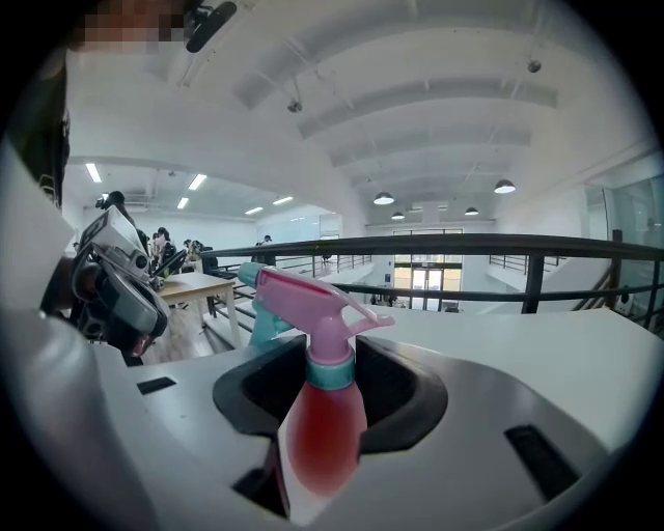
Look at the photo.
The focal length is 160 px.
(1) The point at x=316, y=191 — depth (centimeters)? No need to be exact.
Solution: It's roughly 461 centimeters from the lens.
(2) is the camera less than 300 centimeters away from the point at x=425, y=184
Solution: no
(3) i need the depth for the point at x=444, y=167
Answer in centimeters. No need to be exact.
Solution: 415 centimeters from the camera.
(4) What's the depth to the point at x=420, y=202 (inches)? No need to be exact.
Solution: Around 236 inches.
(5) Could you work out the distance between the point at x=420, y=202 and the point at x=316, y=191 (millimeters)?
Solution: Approximately 4508 millimeters.
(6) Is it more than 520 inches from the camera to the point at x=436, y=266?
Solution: no
